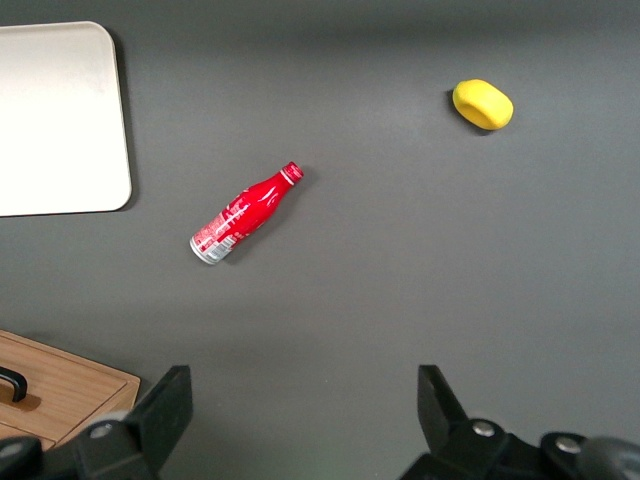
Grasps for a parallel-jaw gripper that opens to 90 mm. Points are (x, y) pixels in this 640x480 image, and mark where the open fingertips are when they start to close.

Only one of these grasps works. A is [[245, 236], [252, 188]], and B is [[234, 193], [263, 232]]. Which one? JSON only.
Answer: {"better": "B", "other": "too_narrow"}

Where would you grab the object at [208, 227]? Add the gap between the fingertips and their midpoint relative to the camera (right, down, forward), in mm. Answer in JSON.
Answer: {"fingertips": [[234, 192], [267, 230]], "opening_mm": 72, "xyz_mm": [-106, -42, 554]}

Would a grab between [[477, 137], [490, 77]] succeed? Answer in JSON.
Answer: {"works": true}

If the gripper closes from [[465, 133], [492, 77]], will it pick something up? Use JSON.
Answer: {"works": true}

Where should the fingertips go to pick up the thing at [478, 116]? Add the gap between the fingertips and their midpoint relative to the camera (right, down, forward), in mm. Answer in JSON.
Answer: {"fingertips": [[464, 135], [494, 78]], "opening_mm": 88, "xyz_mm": [220, -190, 544]}

